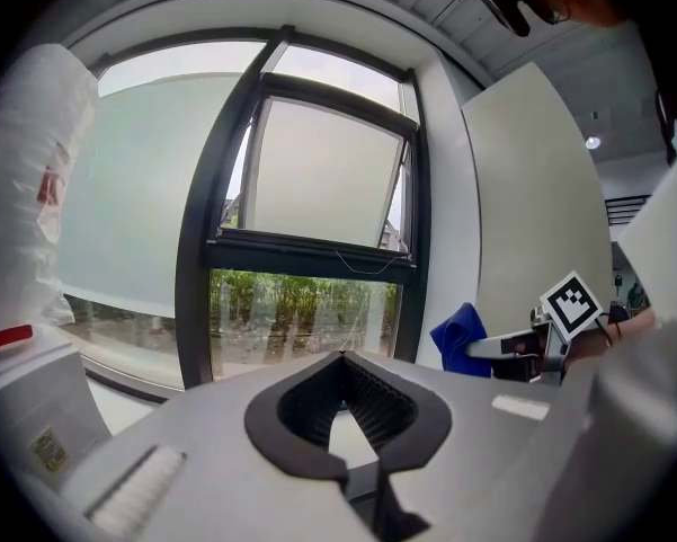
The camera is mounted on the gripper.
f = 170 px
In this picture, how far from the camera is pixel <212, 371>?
548 millimeters

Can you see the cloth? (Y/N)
Y

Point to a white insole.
not in frame

